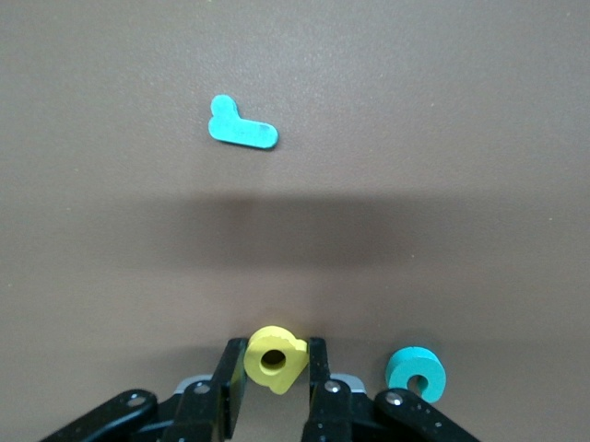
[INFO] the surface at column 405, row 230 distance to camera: 6 inches
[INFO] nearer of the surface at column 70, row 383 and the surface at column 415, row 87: The surface at column 415, row 87
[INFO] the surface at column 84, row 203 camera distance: 6 inches
